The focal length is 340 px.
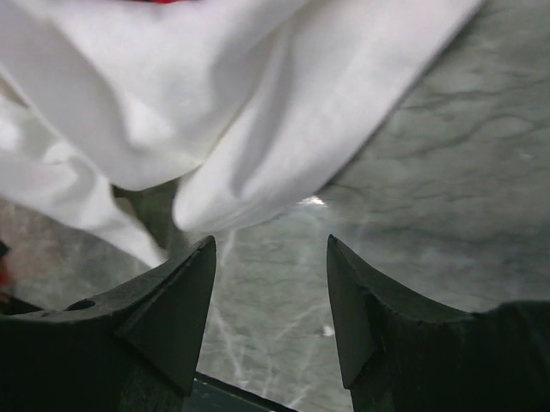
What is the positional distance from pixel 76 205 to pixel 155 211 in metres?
0.051

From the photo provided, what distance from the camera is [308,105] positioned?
150 millimetres

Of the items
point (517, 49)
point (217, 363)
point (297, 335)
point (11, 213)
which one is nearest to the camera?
point (517, 49)

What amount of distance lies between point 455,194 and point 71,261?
0.347 metres

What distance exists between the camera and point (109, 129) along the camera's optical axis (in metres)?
0.170

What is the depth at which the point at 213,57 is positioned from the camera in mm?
129

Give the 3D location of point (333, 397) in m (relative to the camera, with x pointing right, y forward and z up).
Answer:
(0.033, 0.215, -0.124)

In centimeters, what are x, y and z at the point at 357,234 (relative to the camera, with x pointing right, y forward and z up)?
(4.0, 17.6, -1.6)

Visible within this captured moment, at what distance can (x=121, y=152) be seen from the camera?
173 mm

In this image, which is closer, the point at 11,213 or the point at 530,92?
the point at 530,92

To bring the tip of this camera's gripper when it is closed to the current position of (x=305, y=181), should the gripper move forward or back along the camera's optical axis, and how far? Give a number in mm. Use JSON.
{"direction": "forward", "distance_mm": 25}

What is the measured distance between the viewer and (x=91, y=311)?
0.231ft

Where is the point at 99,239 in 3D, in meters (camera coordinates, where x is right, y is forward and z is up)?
(-0.162, 0.298, -0.032)

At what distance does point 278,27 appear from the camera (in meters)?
0.142

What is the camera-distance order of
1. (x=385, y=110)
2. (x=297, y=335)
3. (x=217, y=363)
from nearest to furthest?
(x=385, y=110) < (x=297, y=335) < (x=217, y=363)

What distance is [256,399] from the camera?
0.827ft

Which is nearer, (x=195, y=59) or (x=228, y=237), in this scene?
(x=195, y=59)

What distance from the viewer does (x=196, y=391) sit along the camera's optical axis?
28.7 cm

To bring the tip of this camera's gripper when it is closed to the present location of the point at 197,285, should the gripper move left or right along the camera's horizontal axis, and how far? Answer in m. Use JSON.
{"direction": "left", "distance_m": 0.024}

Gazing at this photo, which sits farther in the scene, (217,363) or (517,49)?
(217,363)

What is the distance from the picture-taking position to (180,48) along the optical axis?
0.424ft

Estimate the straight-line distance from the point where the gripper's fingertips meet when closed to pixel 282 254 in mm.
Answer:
56

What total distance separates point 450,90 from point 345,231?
8.2 cm

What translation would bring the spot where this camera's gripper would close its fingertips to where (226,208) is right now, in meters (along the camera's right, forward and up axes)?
(-0.023, 0.023, 0.017)

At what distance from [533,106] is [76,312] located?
0.529 ft

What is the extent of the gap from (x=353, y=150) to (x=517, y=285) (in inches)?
3.68

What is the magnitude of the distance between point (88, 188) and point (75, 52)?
0.083 metres
